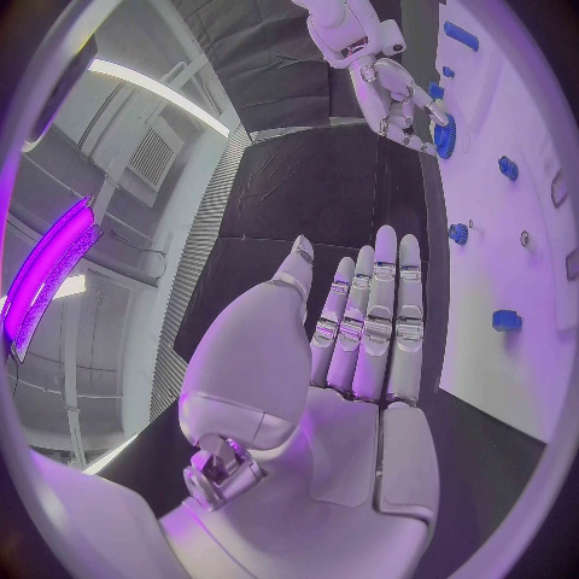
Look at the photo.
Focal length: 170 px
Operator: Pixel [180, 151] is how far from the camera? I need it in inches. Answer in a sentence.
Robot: The camera depth at pixel [180, 151] is 66 inches.
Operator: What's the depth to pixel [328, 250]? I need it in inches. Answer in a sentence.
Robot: The image puts pixel [328, 250] at a depth of 30 inches.
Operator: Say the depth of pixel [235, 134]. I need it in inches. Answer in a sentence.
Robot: Pixel [235, 134] has a depth from the camera of 58 inches.
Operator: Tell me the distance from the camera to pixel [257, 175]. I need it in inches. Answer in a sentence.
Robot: The image puts pixel [257, 175] at a depth of 42 inches.
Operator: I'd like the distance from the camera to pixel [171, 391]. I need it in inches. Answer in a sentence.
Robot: Looking through the camera, pixel [171, 391] is about 41 inches away.
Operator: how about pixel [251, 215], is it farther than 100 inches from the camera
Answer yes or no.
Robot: no
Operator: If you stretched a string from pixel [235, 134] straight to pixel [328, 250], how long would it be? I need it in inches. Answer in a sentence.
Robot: The distance separating pixel [235, 134] and pixel [328, 250] is roughly 66 inches.
